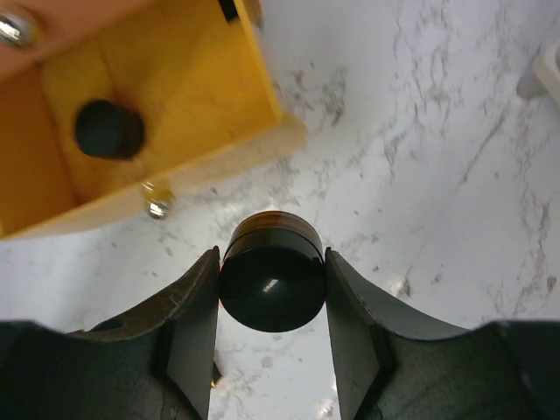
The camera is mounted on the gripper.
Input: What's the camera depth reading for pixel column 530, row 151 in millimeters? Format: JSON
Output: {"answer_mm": 310}
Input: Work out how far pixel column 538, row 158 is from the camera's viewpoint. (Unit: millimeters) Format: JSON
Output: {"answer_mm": 308}
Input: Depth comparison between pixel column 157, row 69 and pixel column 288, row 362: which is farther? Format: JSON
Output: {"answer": "pixel column 288, row 362"}
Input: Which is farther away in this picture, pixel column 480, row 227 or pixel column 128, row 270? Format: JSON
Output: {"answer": "pixel column 128, row 270"}
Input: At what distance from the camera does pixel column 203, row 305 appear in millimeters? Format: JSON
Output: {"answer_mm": 105}
